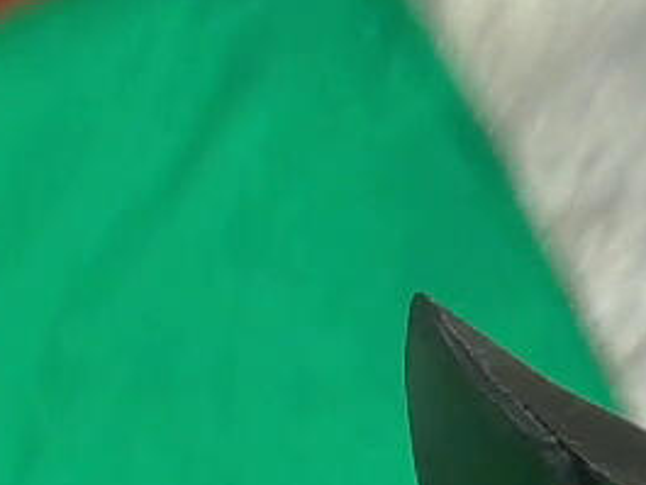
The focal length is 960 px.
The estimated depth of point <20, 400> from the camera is 30 cm.
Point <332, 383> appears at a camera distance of 29 cm.
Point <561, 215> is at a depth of 28 cm.
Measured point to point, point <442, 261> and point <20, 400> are 14 cm apart.
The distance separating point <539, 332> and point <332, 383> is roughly 6 cm.
